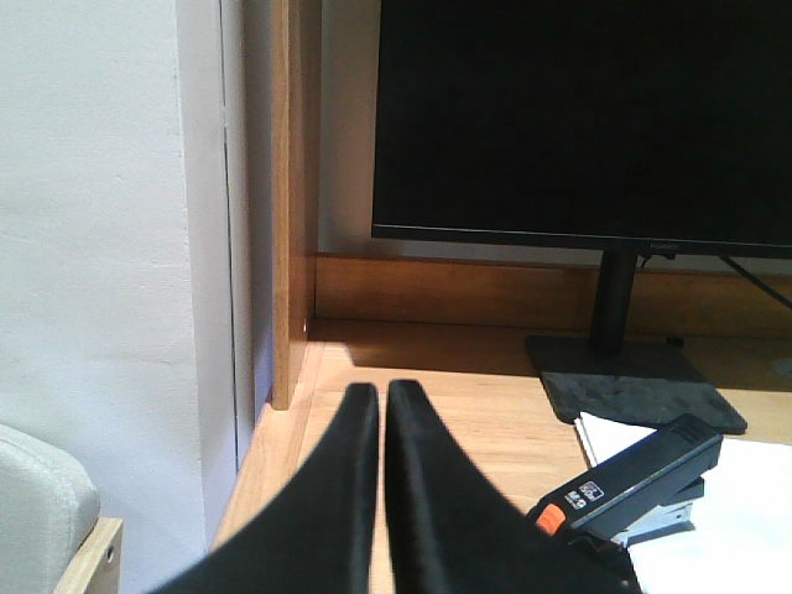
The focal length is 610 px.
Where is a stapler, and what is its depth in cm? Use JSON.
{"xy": [636, 498], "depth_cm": 38.5}
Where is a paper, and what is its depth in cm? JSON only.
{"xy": [738, 550], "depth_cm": 41.5}
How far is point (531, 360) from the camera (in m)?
0.681
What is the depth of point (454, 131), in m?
0.535
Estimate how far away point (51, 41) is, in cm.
45.5
